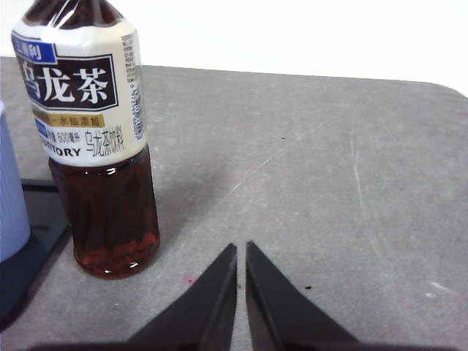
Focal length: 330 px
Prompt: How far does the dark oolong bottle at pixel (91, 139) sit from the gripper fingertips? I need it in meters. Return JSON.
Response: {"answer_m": 0.106}

